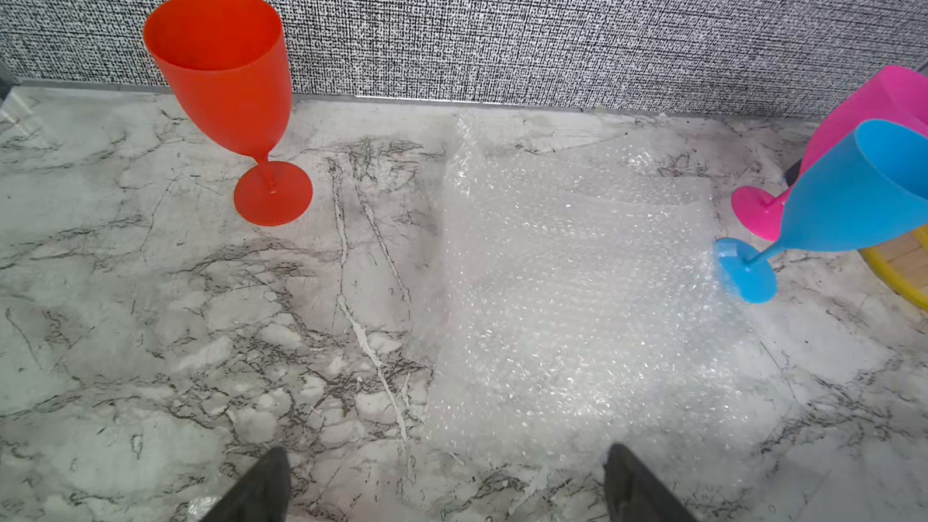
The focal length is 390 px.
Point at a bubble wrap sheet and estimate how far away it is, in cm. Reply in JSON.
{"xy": [584, 331], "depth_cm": 36.7}
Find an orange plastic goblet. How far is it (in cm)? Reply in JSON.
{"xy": [214, 39], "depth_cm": 28.3}
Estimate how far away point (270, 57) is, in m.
0.250
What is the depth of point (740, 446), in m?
0.337
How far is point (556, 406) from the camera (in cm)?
33.2
